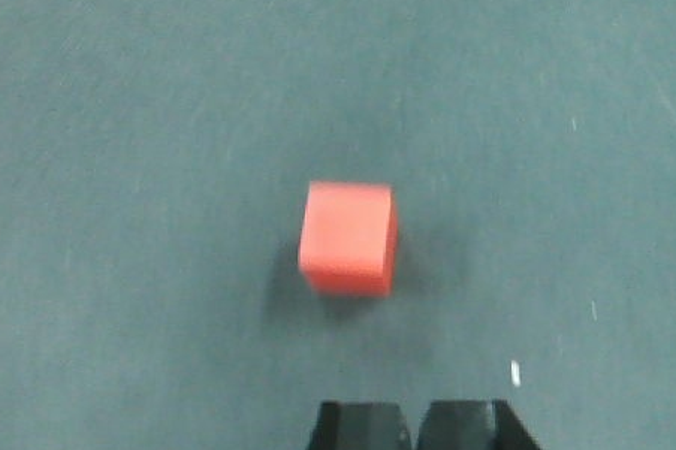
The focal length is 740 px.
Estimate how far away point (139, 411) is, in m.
0.31
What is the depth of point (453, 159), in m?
0.35
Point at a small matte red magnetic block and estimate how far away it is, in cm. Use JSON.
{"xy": [349, 235], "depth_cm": 30.5}
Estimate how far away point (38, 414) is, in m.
0.32
